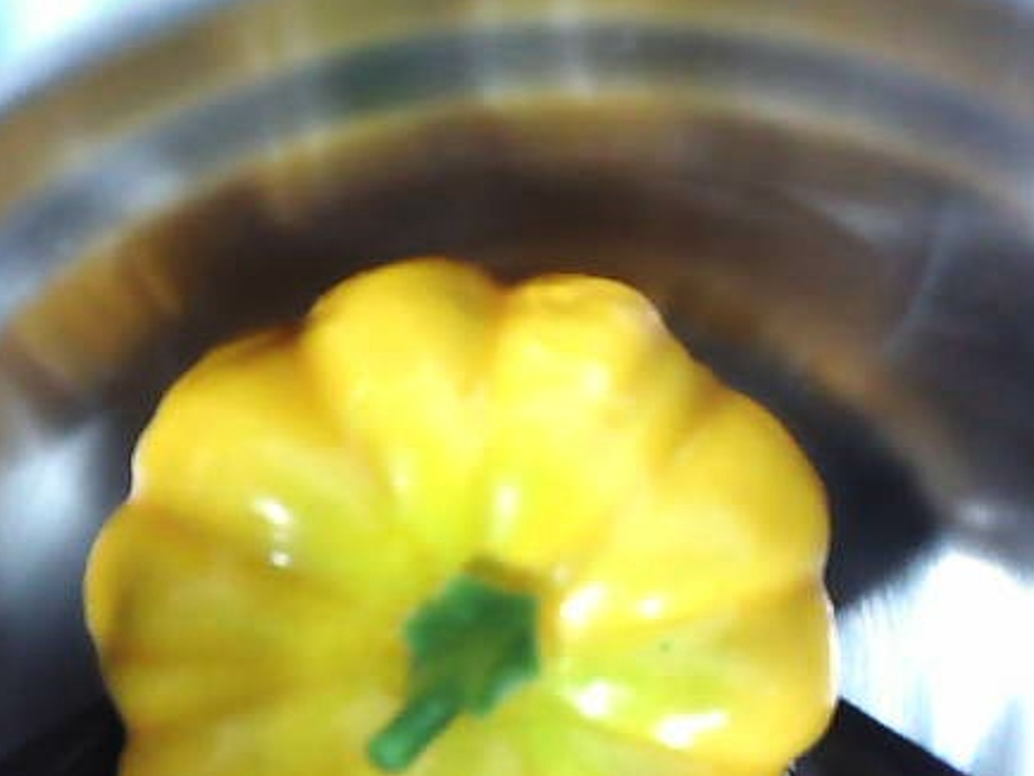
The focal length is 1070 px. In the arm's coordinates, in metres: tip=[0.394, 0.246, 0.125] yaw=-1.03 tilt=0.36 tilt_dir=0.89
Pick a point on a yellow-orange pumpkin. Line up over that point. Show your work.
Yellow-orange pumpkin: pixel (470, 631)
Going straight down, the gripper lands at: (473, 721)
Error right in the image ≈ 0.002 m
Error up in the image ≈ 0.014 m
Image right, in the arm's axes = (cos(yaw), sin(yaw)) = (cos(-1.03), sin(-1.03)) = (0.515, -0.857)
Image up, in the arm's axes = (-sin(yaw), cos(yaw)) = (0.857, 0.515)
Move = error right × image right + error up × image up = 0.002 × (0.515, -0.857) + 0.014 × (0.857, 0.515) = (0.013, 0.005) m
Target = tip + move = (0.394, 0.246) + (0.013, 0.005) = (0.407, 0.251) m
Length of the move = √(0.013² + 0.005²) = 0.014 m
Lined up already (within 0.02 m)? 0.014 < 0.02, so yes
